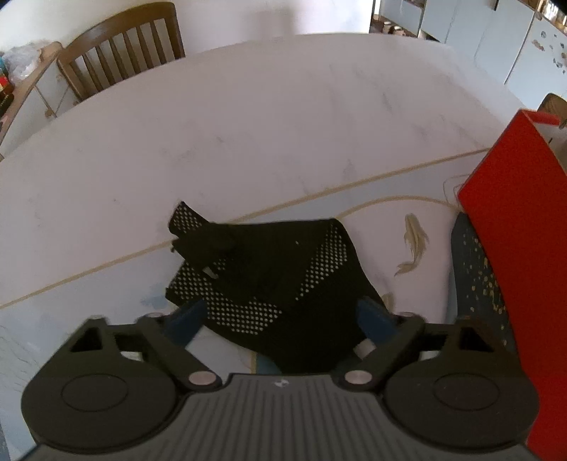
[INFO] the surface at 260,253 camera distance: 16.8 cm
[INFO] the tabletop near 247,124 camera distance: 23.8 cm
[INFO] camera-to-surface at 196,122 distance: 24.4 cm
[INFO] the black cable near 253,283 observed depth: not found
